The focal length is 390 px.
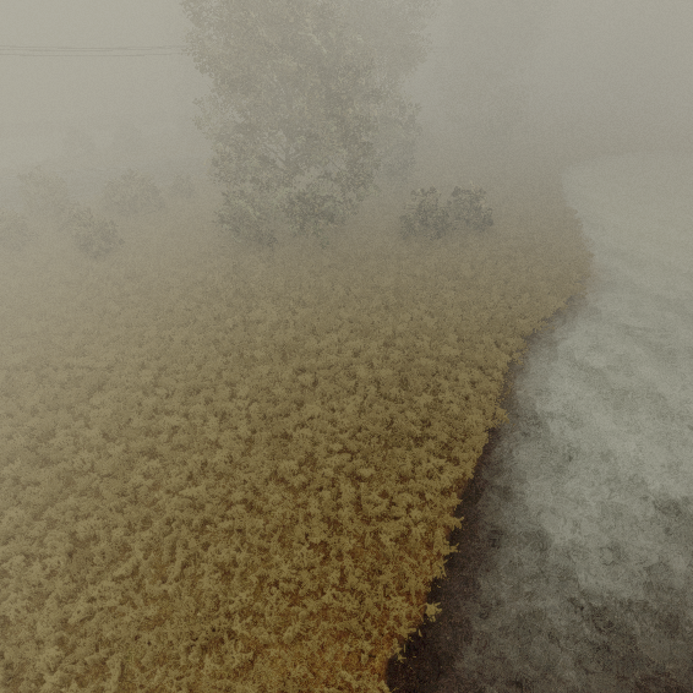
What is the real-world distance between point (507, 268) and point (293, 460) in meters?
19.5

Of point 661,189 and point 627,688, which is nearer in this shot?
point 627,688

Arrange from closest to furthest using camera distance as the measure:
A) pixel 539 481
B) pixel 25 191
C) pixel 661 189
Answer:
1. pixel 539 481
2. pixel 25 191
3. pixel 661 189

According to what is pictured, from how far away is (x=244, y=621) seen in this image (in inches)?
381

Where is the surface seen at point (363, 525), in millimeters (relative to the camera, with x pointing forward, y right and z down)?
(11877, 508, 5542)

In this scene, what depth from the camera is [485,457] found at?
14400mm

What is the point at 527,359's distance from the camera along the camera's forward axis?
19.0 m

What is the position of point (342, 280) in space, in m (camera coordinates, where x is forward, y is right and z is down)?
(23.69, -0.26, -3.89)

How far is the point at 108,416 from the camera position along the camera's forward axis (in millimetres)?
15212

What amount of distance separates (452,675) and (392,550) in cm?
311

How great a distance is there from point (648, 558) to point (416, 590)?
729 centimetres

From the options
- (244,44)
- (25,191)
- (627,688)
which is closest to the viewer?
(627,688)

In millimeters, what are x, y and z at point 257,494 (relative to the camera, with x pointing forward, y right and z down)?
(13065, -2998, 4999)

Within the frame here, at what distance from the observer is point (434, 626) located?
10100mm

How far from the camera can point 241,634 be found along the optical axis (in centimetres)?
987

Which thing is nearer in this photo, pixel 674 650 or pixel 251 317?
pixel 674 650

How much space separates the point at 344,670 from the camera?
367 inches

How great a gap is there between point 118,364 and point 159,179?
97.6 feet

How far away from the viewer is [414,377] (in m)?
17.2

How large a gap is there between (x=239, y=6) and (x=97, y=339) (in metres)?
16.9

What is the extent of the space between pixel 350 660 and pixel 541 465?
9.21m

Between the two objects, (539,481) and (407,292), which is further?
(407,292)
